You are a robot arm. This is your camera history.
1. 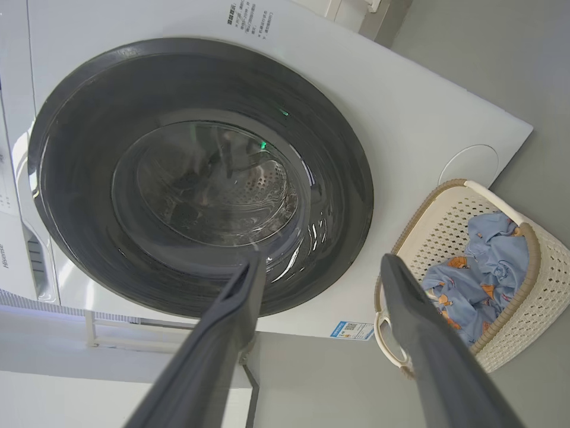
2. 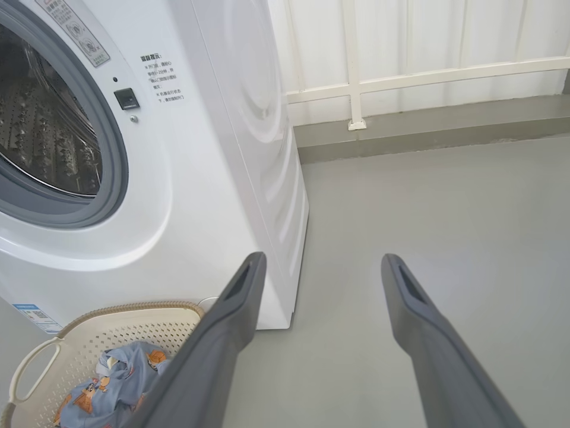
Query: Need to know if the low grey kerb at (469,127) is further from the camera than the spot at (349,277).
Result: yes
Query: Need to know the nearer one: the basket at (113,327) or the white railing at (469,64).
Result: the basket
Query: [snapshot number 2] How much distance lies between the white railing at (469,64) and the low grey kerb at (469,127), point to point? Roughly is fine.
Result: 23 centimetres
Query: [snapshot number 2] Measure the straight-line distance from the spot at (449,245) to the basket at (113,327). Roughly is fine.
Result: 71 centimetres
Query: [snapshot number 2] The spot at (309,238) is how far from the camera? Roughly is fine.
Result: 79 centimetres
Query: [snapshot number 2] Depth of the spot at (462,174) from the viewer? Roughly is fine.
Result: 86 centimetres
